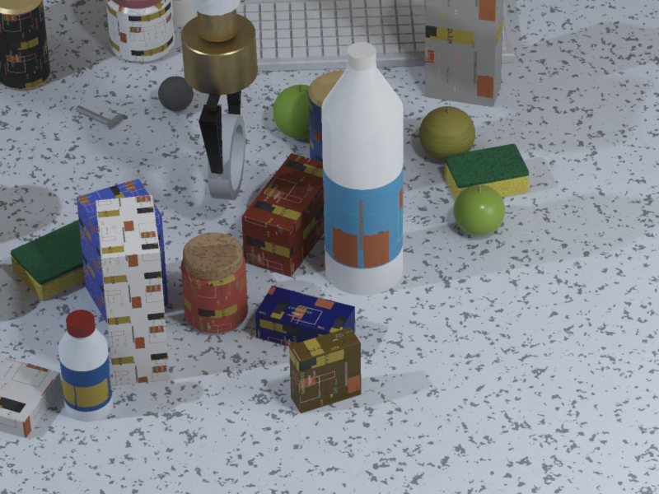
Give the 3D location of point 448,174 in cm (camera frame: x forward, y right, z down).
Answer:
(324.4, 13.9, -8.4)

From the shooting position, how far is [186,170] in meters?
3.285

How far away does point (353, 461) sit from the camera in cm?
292.0

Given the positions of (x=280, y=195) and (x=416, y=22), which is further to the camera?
(x=416, y=22)

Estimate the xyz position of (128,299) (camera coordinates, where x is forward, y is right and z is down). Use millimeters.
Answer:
(2932, -213, 55)

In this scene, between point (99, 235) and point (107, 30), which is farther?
point (107, 30)

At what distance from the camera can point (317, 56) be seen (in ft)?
11.237

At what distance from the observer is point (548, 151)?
330.1 cm

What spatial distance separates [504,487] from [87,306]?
53.6cm

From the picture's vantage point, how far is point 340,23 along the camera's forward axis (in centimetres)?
347.1

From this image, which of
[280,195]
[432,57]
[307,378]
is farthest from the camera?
[432,57]

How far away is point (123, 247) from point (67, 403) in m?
0.190

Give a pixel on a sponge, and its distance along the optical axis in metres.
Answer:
[51, 262], 3.120 metres

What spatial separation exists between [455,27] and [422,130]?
0.135m

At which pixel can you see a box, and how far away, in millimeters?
(325, 370), 2948 millimeters

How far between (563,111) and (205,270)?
0.577 metres

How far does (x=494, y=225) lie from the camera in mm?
3162

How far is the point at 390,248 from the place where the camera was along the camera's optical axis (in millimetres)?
3083

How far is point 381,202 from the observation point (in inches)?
119.36
